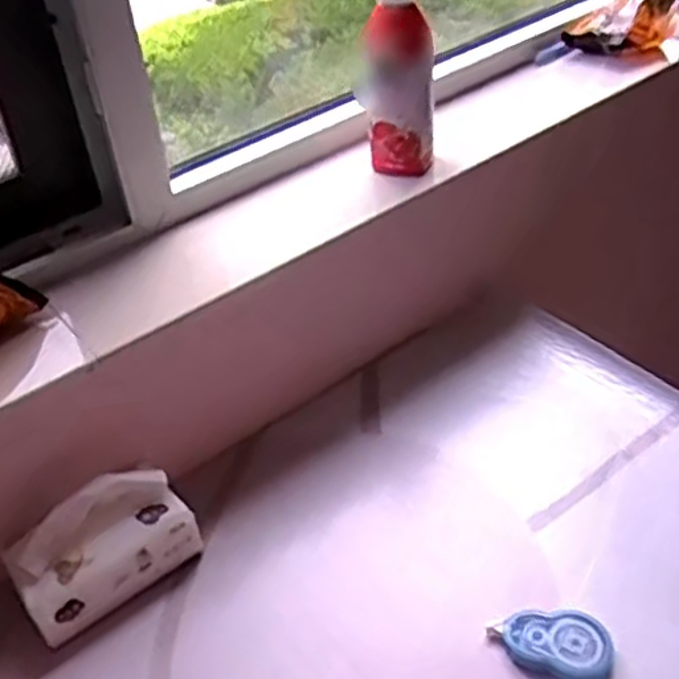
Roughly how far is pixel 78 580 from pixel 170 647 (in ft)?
0.323

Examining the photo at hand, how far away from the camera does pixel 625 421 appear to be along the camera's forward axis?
0.896 m

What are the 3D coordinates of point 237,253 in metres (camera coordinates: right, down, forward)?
(-0.109, -0.092, 0.896)

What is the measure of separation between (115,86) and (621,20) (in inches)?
26.29

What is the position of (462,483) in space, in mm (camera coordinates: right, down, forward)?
(120, 140, 834)

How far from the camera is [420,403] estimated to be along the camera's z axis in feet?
3.040

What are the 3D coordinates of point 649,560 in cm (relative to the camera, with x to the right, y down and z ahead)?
(27.5, 19.6, 77.0)

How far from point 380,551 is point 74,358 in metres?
0.332

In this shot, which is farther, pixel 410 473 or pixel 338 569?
pixel 410 473

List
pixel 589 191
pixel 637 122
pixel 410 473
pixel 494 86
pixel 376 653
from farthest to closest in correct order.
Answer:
pixel 589 191
pixel 637 122
pixel 494 86
pixel 410 473
pixel 376 653

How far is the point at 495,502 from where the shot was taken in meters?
0.816

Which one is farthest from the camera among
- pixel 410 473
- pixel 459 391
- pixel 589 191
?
pixel 589 191

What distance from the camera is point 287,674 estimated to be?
69.3cm

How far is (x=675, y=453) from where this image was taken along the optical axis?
2.806ft

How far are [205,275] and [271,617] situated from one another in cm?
35.8

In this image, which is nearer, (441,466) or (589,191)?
(441,466)

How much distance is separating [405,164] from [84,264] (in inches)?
13.69

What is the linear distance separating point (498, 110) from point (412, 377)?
512 mm

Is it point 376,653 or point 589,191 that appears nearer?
point 376,653

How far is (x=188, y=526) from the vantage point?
0.758 metres

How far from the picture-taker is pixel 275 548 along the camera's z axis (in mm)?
784

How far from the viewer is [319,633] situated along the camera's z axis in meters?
0.717

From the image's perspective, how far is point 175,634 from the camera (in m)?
0.735
